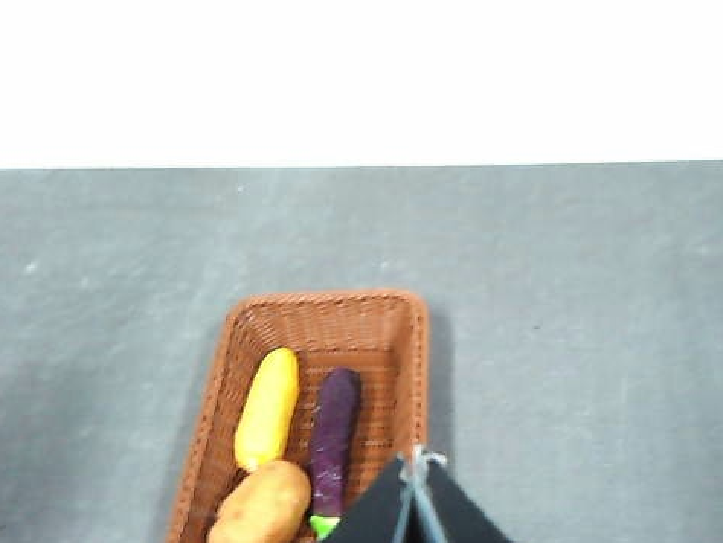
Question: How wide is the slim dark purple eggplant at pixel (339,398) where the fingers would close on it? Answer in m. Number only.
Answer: 0.031

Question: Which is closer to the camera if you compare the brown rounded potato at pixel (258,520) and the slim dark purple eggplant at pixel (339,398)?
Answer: brown rounded potato

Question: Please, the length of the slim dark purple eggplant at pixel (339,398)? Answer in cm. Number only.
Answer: 14.9

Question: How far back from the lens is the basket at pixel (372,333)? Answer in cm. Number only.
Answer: 67.4

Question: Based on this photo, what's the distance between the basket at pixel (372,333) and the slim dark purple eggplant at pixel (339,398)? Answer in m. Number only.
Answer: 0.100

